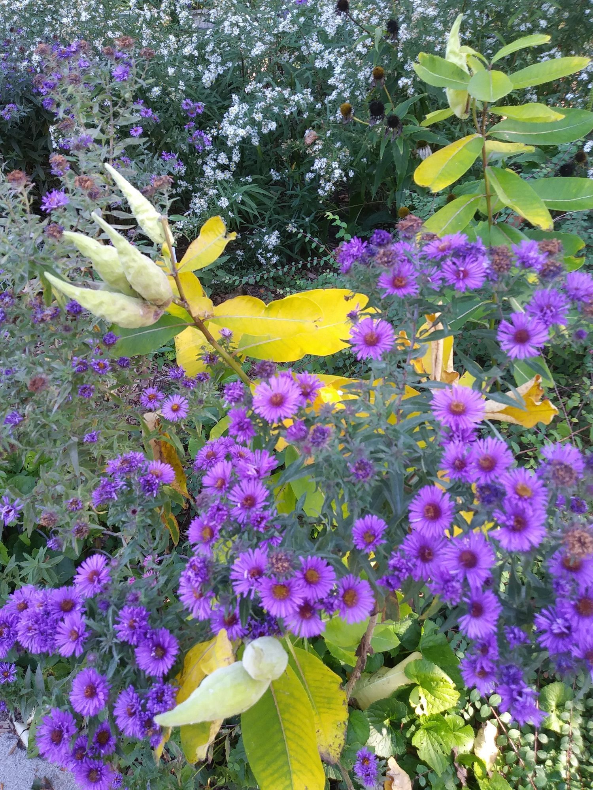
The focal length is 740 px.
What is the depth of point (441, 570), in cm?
45.1
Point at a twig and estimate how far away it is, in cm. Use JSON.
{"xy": [361, 654], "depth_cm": 68.8}
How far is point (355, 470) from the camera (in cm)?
46.7
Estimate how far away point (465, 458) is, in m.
0.46
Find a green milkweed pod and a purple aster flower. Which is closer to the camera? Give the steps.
Green milkweed pod: at (110, 305), depth ≈ 53.9 cm
Purple aster flower: at (431, 510), depth ≈ 46.5 cm
Compare the depths: 46.5 < 53.9
Answer: purple aster flower
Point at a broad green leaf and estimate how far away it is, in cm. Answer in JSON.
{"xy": [322, 701], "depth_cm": 63.3}
